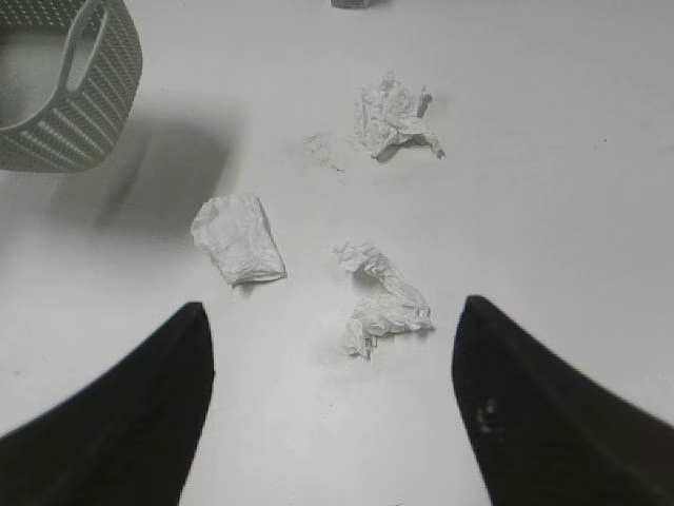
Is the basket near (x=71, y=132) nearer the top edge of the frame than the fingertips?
Yes.
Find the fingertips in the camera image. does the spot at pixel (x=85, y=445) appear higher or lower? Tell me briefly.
The spot at pixel (x=85, y=445) is lower in the camera image.
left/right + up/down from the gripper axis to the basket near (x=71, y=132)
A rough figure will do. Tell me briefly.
148 millimeters to the left and 2 millimeters up.
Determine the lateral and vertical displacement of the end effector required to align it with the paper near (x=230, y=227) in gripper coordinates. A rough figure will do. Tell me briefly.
Move 75 millimeters to the left and 86 millimeters down.
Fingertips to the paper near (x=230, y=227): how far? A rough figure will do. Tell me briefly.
approx 288 millimeters
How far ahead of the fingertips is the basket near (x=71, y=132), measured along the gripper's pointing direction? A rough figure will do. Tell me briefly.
It's 203 millimeters.
